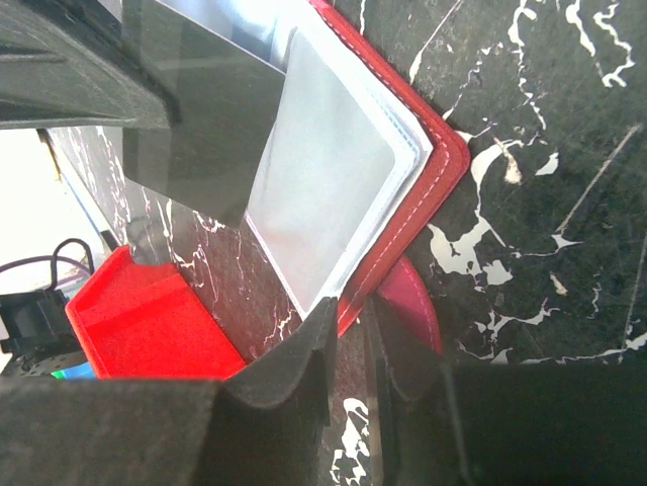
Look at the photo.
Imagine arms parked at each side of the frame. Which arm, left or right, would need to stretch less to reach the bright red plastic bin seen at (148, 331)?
left
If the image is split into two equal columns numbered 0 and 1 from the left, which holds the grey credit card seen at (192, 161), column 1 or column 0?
column 0
